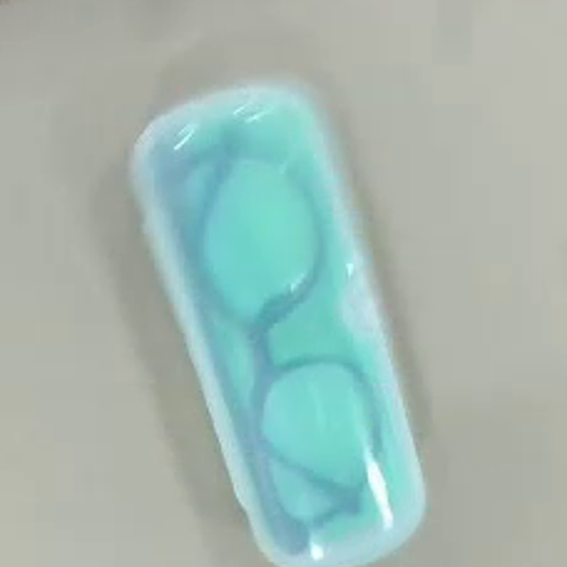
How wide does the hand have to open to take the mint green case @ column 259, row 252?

2.5 in.

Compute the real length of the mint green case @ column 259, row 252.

6.5 in.

